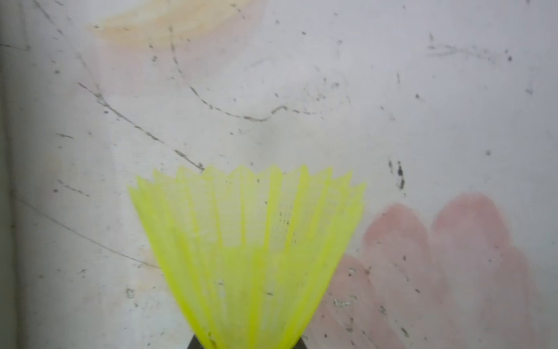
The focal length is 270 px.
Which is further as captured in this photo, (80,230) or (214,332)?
(80,230)

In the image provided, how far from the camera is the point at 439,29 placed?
15.3 centimetres

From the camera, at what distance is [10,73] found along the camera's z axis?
14.3 centimetres

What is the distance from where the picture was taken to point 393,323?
0.128 metres

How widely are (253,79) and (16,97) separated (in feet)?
0.464

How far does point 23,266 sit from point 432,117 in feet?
0.742

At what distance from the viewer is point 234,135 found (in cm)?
14.2

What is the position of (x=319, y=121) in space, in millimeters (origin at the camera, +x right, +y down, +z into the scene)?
(19, -25, 144)

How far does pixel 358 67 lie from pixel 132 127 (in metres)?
0.125

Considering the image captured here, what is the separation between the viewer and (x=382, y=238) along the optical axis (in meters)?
0.134

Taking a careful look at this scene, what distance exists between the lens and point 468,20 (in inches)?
6.06

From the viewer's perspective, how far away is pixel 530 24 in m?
0.154

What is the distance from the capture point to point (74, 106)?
14.2 cm

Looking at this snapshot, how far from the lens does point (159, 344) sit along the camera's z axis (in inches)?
4.80

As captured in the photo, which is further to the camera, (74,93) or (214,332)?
(74,93)

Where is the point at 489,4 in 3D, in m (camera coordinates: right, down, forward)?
(0.104, -0.079, 0.155)

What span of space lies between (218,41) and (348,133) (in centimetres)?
8.5

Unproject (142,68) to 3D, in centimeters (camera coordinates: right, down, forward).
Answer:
(-7.9, -5.6, 14.7)

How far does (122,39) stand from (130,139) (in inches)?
2.23

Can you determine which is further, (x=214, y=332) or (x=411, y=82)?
(x=411, y=82)

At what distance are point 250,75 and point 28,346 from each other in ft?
0.587
